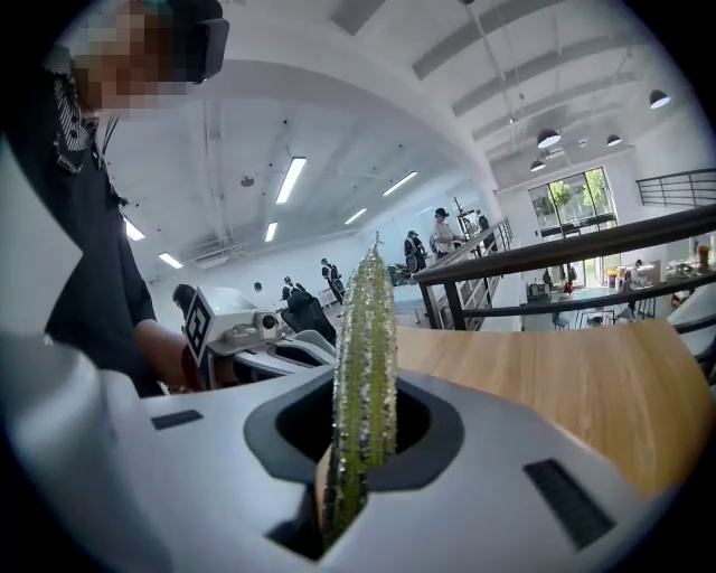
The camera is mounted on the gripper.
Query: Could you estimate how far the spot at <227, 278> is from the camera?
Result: 161.1 inches or so.
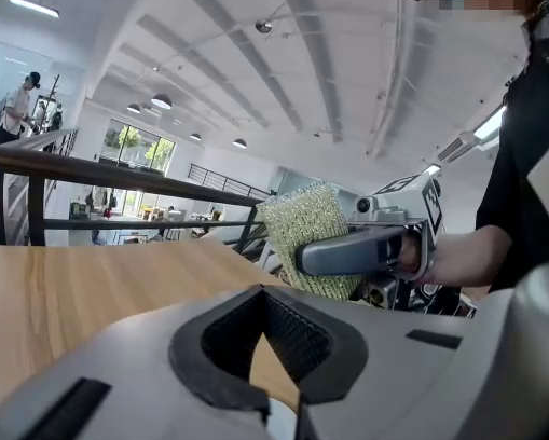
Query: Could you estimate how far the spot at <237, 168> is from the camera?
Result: 241.4 inches or so.
